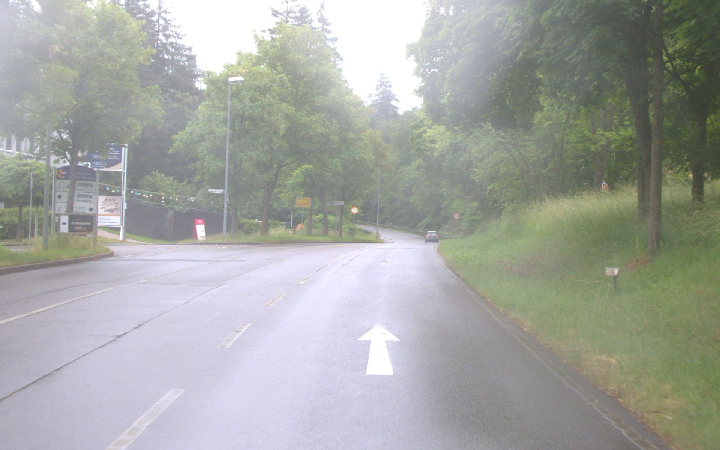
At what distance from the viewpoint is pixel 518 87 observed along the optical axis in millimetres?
35069

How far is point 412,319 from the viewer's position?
17643 mm

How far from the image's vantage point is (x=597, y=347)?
1366cm

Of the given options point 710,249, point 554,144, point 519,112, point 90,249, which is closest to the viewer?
point 710,249

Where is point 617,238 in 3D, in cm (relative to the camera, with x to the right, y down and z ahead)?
(661, 45, 3275)

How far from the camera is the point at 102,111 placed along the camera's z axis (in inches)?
1578

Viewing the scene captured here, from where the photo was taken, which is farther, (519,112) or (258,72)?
(258,72)

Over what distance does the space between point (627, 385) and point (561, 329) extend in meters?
4.58

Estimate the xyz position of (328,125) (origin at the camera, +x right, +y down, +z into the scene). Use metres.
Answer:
(-1.76, -5.75, 77.87)

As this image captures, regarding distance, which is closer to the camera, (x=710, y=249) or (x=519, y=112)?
(x=710, y=249)

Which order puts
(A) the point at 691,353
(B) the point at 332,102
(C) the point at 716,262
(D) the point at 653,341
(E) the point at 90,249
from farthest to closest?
(B) the point at 332,102, (E) the point at 90,249, (C) the point at 716,262, (D) the point at 653,341, (A) the point at 691,353

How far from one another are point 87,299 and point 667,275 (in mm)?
9642

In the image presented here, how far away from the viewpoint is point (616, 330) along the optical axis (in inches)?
638

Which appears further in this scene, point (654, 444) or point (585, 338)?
point (585, 338)

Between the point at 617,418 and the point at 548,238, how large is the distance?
35.1 m

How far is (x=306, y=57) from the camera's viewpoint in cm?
7887

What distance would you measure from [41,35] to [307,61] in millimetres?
49486

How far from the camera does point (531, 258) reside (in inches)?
1578

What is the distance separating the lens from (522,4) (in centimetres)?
2915

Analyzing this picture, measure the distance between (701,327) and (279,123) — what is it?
56290 millimetres

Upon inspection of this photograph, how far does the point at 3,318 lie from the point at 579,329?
7.44 meters

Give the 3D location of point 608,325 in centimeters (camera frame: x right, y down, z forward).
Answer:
(317, 132, 1627)

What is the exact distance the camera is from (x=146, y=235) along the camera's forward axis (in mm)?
69707
